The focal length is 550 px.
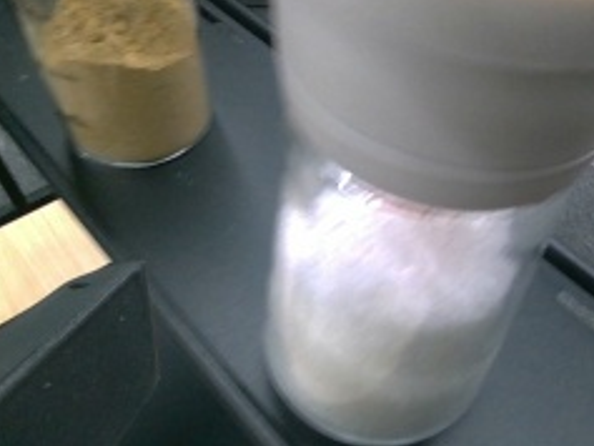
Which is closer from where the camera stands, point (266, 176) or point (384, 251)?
point (384, 251)

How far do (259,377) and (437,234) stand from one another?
0.095m

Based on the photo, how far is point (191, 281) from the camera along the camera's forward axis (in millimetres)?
209

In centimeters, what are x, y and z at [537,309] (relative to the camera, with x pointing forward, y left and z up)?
(20.7, -9.6, -3.5)

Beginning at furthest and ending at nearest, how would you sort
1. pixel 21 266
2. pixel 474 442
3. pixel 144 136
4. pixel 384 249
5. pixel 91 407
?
pixel 21 266
pixel 144 136
pixel 474 442
pixel 384 249
pixel 91 407

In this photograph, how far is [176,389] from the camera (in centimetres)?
46.7

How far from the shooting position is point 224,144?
25.9 centimetres

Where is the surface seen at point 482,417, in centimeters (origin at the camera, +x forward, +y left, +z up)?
(17.7, -6.3, -6.6)

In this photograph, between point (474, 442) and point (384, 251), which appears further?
point (474, 442)

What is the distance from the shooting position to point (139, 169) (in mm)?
245

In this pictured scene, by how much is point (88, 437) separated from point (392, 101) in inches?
2.80

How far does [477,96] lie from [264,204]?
0.153 meters

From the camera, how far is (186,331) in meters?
0.194

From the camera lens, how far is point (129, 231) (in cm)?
22.2

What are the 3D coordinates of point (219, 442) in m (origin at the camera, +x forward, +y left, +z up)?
(0.441, 0.061, -0.176)

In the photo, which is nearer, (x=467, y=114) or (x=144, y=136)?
(x=467, y=114)

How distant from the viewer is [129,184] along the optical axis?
0.783ft

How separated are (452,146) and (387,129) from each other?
13 mm

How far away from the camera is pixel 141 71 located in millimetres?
218

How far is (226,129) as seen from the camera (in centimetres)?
26.6

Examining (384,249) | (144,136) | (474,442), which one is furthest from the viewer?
(144,136)

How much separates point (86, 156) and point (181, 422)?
0.912 ft

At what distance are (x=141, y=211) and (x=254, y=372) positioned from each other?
0.085 metres
